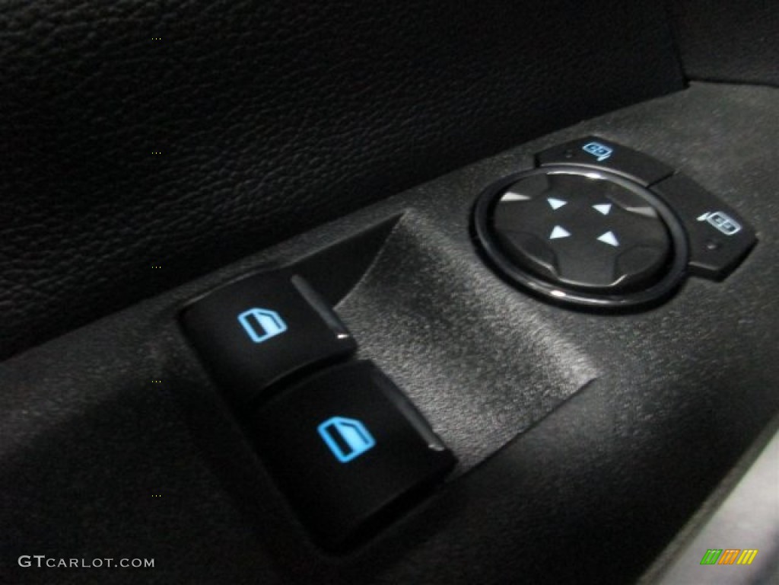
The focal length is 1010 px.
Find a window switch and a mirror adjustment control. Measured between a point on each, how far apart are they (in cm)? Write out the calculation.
Window switch: pixel (348, 452), depth ≈ 14.2 cm
Mirror adjustment control: pixel (582, 237), depth ≈ 17.5 cm
Difference across the image ≈ 5.0 cm
Depth difference = 17.5 - 14.2 = 3.3 cm
Distance = √(difference across the image² + depth difference²) = √(5.0² + 3.3²) = 6.0 cm
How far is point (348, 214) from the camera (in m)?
0.181
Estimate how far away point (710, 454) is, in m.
0.155
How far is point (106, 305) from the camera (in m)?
0.161
